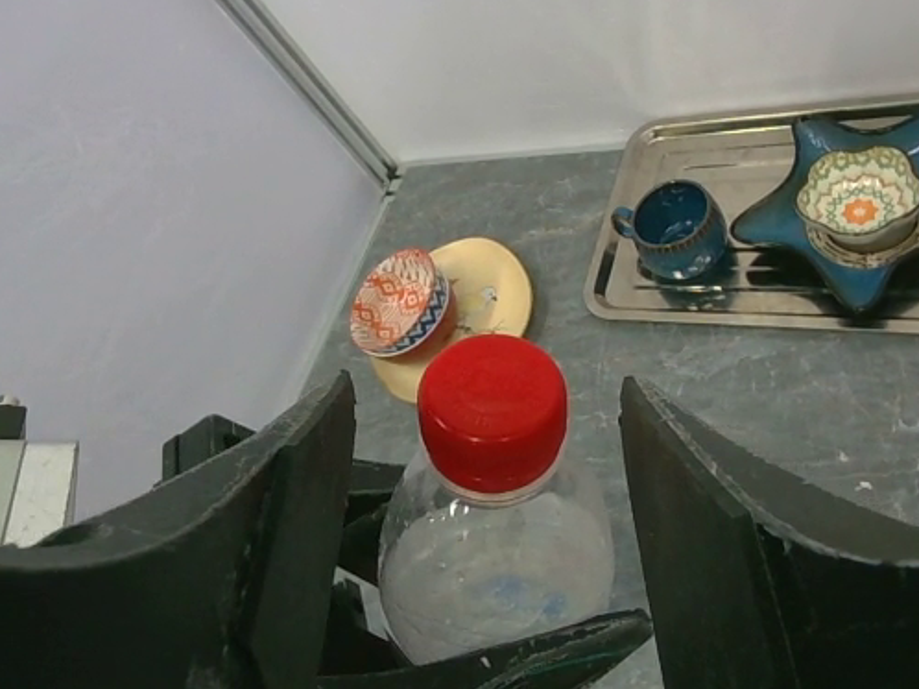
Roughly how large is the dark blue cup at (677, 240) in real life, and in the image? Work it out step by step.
Actual size ≈ 9.0 cm
Edges: (651, 191), (696, 273)
Size in the image = √((696 − 651)² + (273 − 191)²) = 94 px
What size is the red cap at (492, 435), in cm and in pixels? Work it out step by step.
Actual size ≈ 3.4 cm
Edges: (492, 335), (492, 492)
Size in the image = 492 − 335 = 157 px
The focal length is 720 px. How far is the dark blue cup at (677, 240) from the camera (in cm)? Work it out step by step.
Depth = focal length × actual size ÷ size in the image = 720 × 9.0 ÷ 94 = 68.9 cm
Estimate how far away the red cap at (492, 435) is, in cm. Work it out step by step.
Depth = focal length × actual size ÷ size in the image = 720 × 3.4 ÷ 157 = 15.6 cm
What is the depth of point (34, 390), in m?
0.676
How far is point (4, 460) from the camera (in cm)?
13.8
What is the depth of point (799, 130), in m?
0.674
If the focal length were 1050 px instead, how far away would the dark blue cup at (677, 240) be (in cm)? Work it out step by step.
Depth = focal length × actual size ÷ size in the image = 1050 × 9.0 ÷ 94 = 100.5 cm
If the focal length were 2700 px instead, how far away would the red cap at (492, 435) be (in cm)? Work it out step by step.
Depth = focal length × actual size ÷ size in the image = 2700 × 3.4 ÷ 157 = 58.5 cm
